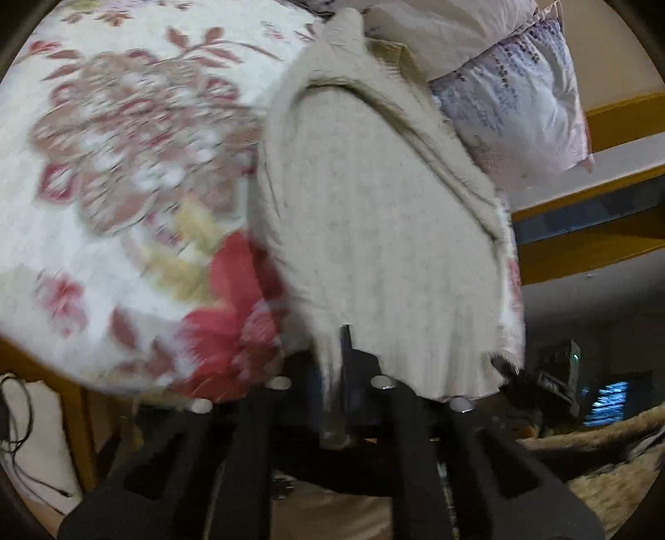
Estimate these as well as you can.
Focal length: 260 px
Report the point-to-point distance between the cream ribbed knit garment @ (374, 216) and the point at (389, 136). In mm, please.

about 107 millimetres

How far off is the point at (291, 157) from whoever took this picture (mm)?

about 144 millimetres

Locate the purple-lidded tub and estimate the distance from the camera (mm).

I can't spot any purple-lidded tub.

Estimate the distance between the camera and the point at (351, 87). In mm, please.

about 197 millimetres

